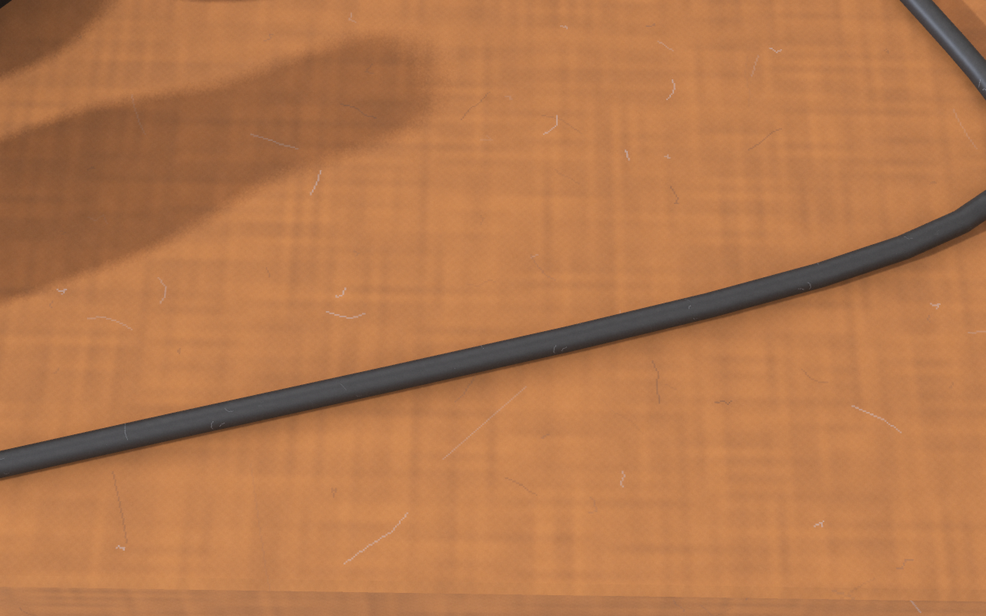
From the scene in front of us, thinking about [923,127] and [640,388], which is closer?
[640,388]

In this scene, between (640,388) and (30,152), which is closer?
(640,388)

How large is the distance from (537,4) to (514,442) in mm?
128

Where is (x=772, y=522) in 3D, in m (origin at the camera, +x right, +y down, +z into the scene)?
(0.063, 0.049, 0.425)

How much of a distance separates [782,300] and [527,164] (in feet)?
0.238

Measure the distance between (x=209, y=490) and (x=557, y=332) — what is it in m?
0.089

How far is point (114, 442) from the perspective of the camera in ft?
1.396

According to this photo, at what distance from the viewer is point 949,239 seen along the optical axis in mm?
459

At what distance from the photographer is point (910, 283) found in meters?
0.456

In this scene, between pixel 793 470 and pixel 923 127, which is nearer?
pixel 793 470

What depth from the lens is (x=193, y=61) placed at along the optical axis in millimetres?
485

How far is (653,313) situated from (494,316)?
0.125 feet

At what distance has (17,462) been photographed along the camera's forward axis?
42.3 centimetres

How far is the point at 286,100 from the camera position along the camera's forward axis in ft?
1.574

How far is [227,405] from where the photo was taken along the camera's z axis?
0.430m

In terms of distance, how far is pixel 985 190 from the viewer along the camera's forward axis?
0.464 m

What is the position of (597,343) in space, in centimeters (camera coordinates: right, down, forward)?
(2.5, 0.8, 44.2)

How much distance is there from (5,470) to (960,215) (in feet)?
0.771

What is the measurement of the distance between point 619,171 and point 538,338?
0.056 meters

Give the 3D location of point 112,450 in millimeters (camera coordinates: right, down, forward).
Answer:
(-87, 32, 426)

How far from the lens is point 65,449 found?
0.424m
